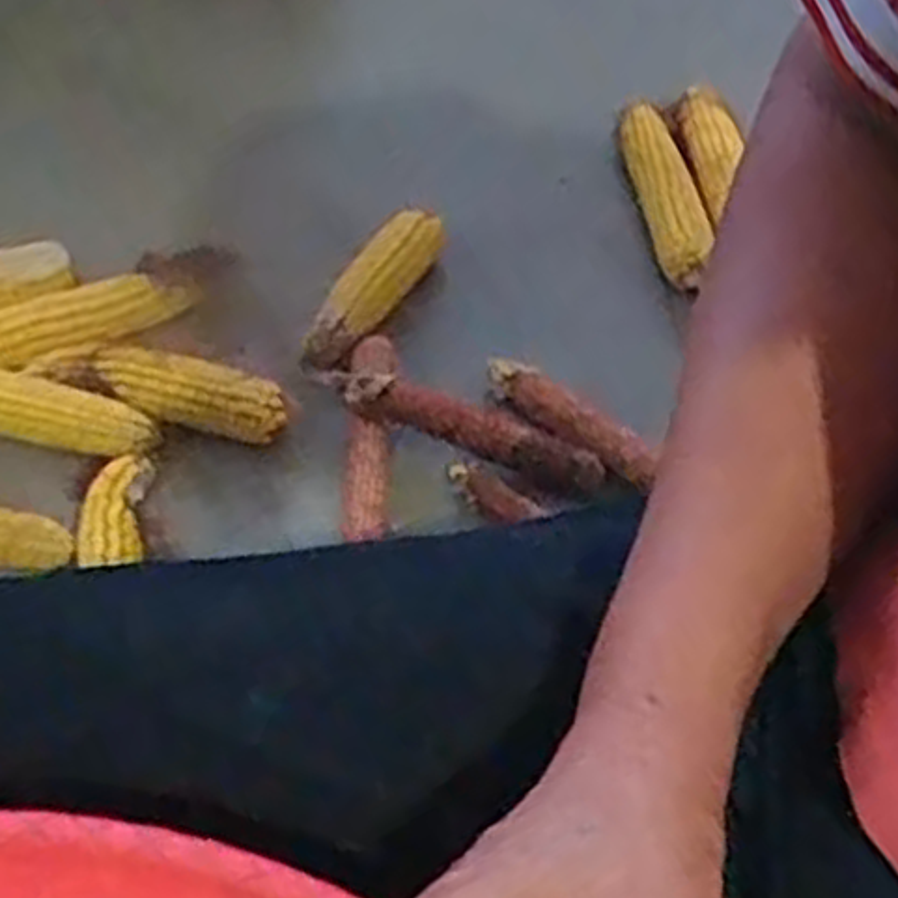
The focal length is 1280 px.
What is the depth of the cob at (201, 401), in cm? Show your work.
Edge pixels: (87, 366), (290, 418)
True size ≈ 16.0 cm
Apparent size = sqrt((290 - 87)^2 + (418 - 366)^2) = 210 px
Distance from the camera = focal length * true size / apparent size = 1280 * 16.0 / 210 = 97.5 cm
